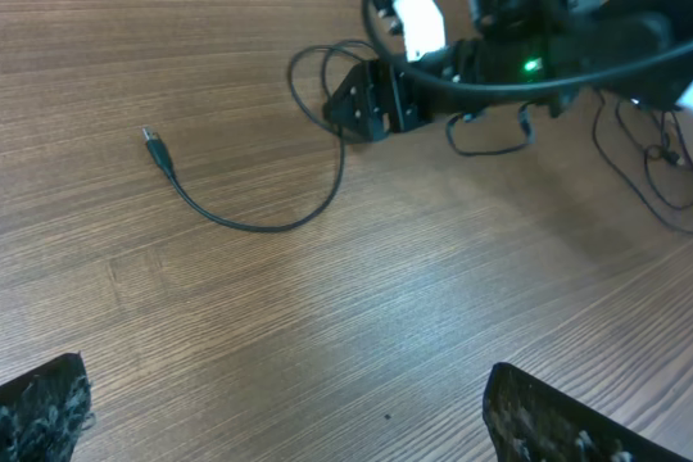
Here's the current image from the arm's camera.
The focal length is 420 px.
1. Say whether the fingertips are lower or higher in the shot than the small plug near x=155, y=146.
lower
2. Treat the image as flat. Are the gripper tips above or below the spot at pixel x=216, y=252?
below
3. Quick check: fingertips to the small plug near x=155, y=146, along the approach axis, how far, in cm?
29.7cm
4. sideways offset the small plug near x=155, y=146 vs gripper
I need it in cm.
12.2cm to the left
